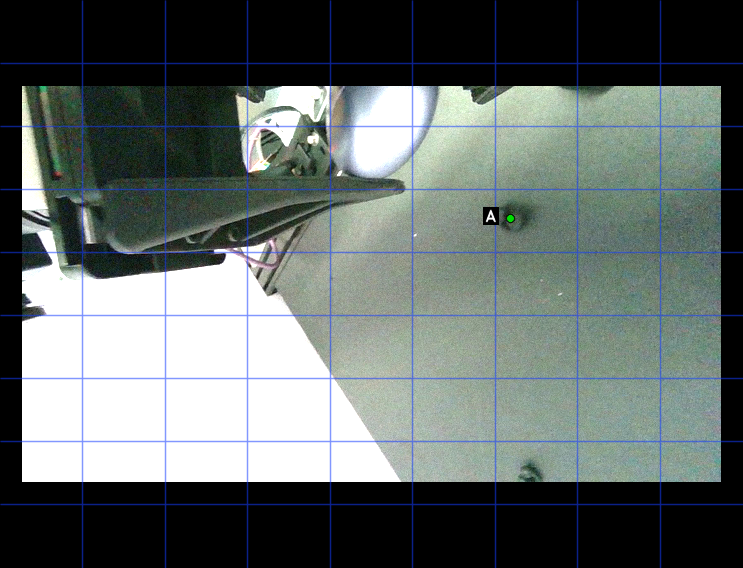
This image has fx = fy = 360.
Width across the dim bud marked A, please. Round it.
1 inch.
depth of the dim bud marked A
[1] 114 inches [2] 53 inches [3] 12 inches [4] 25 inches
3
